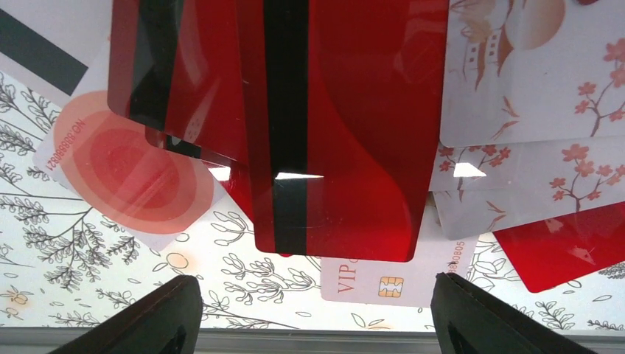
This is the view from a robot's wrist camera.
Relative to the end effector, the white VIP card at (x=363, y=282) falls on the right.
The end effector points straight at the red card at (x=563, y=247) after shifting 8.0 cm right and 0.7 cm up.
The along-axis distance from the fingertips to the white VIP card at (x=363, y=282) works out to 2.4 cm.
